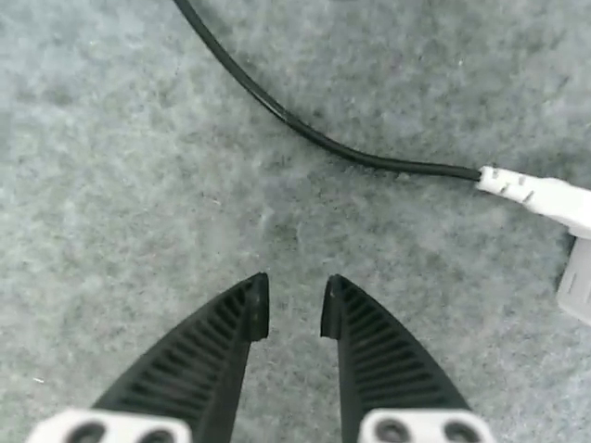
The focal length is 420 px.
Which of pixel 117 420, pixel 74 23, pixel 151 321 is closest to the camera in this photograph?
pixel 117 420

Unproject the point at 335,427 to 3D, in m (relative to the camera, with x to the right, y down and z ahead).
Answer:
(0.015, 0.077, 0.160)

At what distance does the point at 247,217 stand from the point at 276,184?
0.57 inches

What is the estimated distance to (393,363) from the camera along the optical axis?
0.094 meters

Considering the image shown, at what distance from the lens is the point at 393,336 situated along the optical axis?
0.102m

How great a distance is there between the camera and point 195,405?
82 millimetres

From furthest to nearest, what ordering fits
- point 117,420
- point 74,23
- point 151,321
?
point 151,321, point 74,23, point 117,420

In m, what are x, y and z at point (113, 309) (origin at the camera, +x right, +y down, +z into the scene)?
(-0.063, 0.030, 0.146)

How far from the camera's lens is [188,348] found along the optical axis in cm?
9.7

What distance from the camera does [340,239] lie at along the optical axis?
0.140 metres

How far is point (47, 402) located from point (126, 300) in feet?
0.173

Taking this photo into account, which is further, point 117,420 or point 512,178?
point 512,178

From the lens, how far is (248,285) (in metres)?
0.121

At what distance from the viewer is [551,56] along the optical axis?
127 millimetres

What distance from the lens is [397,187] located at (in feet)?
0.443

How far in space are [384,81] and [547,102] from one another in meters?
0.051

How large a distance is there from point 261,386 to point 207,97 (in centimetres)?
10.2

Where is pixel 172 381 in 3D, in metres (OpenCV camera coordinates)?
(-0.025, 0.033, 0.087)

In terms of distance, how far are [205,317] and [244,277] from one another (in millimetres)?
37

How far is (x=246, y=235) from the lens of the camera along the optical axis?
139 mm

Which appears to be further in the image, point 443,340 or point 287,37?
point 443,340

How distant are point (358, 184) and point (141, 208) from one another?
0.071 m

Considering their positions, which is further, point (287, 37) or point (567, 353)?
point (567, 353)
